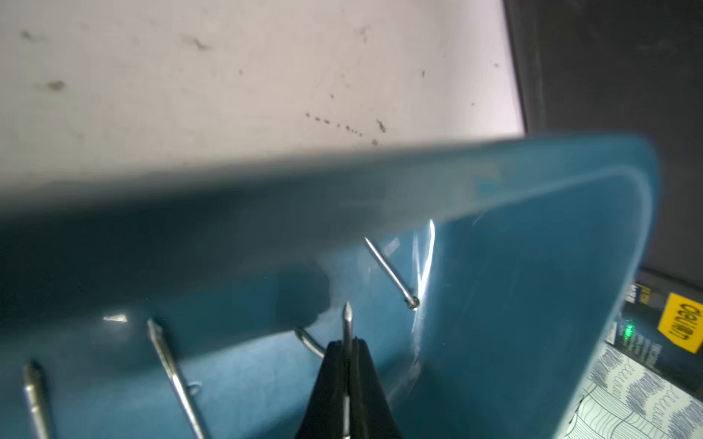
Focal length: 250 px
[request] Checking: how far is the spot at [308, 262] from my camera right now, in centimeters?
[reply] 9.0 centimeters.
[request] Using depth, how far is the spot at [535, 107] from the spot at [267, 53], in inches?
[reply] 4.8 inches.
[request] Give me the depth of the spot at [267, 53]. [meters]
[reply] 0.064 meters.
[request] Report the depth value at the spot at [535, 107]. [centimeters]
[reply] 11.8 centimeters.
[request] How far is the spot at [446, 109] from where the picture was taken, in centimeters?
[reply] 10.2 centimeters.
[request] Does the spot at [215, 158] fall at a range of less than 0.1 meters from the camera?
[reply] Yes.
